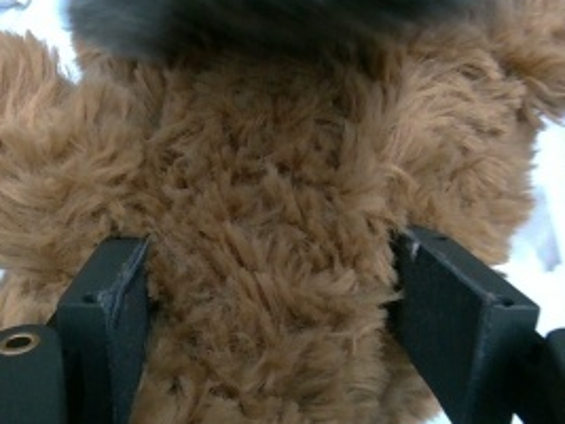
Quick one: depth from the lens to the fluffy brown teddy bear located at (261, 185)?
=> 3.6 in or so.
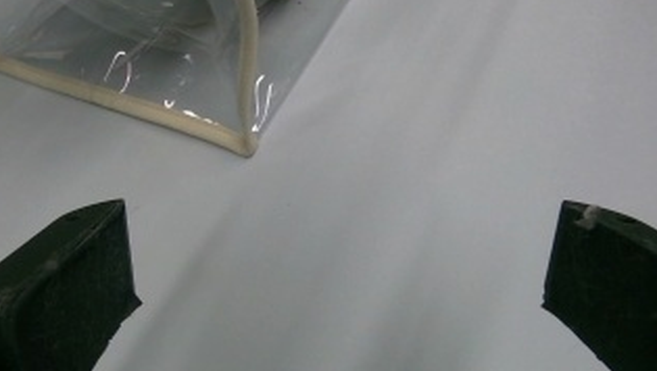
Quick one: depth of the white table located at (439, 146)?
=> 9.8 in or so.
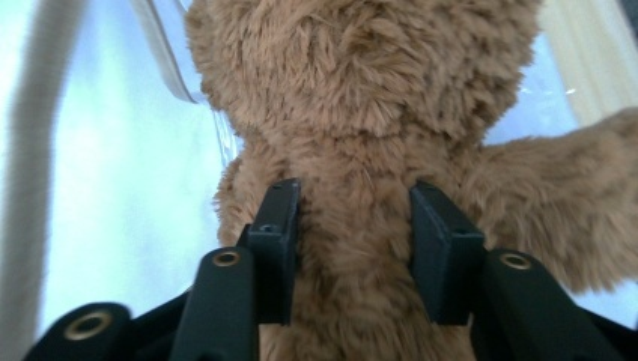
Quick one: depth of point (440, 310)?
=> 3.0 in or so.
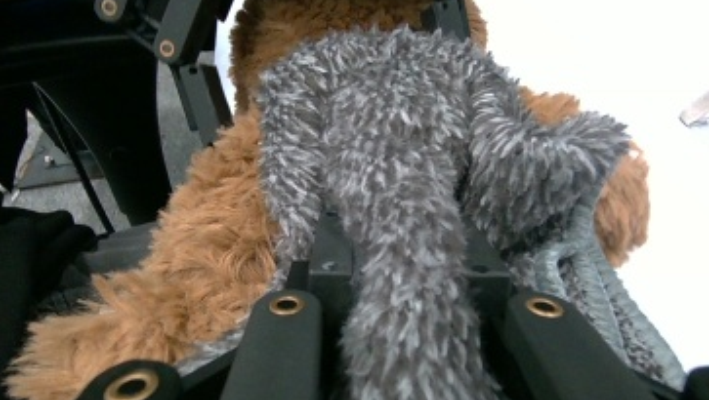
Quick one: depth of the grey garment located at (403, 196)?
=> 3.1 in or so.
